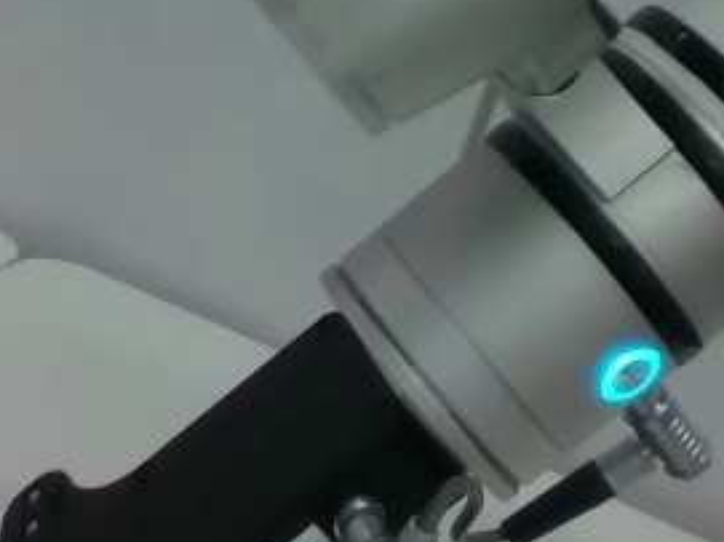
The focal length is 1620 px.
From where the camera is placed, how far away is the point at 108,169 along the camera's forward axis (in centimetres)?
81.4

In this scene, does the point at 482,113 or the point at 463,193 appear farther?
the point at 482,113

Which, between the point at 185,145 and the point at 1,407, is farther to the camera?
the point at 185,145

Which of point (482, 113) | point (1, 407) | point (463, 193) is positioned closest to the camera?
point (463, 193)

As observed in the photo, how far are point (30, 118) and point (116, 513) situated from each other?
487 mm

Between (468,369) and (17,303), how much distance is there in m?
0.446

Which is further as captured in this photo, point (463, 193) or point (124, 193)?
point (124, 193)

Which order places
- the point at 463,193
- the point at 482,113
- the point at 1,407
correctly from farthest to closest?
the point at 482,113 → the point at 1,407 → the point at 463,193

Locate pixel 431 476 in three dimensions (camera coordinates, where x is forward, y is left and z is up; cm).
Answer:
(35.7, -1.5, -4.4)

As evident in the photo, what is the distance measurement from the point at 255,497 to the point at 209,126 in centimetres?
45.8

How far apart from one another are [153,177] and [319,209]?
0.088 meters

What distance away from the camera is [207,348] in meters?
0.776

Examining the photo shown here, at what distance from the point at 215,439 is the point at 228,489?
14 millimetres

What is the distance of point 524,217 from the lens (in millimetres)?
348

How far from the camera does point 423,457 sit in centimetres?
35.5

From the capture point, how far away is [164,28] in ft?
2.580

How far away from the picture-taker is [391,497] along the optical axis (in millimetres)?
355

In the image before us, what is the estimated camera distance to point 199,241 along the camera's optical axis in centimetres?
80.8

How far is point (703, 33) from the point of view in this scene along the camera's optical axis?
1.135ft

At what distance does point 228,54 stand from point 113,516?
446mm

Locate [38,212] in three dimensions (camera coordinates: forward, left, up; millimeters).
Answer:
(831, 167, 30)

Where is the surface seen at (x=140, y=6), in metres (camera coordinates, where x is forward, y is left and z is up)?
(0.787, 0.109, 0.130)

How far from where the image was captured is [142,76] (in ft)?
2.611
